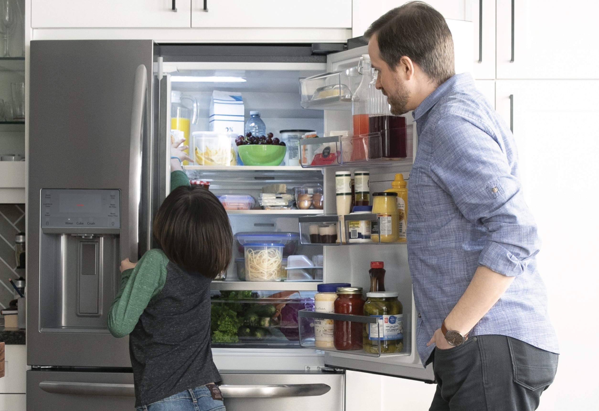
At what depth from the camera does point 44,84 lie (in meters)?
2.00

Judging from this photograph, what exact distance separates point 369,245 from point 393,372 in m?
0.43

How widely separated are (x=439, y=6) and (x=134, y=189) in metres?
1.30

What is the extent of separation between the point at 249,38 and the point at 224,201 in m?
0.64

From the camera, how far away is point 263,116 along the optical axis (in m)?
2.48

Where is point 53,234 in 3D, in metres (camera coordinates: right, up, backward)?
(-0.89, -0.11, -2.04)

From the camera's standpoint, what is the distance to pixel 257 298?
2.27 m

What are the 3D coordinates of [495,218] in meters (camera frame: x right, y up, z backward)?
(0.38, -0.03, -1.10)

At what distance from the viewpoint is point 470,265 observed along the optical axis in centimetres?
118

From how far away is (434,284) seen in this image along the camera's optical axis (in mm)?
1232

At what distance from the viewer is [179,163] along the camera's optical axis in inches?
87.0

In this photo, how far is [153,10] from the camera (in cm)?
205

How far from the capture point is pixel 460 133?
3.70 ft

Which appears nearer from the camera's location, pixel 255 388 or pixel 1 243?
pixel 255 388

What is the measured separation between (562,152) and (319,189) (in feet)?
3.04

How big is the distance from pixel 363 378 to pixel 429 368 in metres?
0.40

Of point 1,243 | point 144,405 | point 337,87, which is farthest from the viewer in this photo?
point 1,243

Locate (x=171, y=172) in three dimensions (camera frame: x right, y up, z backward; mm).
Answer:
(-492, 127, -2156)

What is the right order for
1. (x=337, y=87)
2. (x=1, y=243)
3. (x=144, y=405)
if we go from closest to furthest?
1. (x=144, y=405)
2. (x=337, y=87)
3. (x=1, y=243)

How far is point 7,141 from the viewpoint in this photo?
240 centimetres

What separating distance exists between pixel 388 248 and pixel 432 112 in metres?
0.76
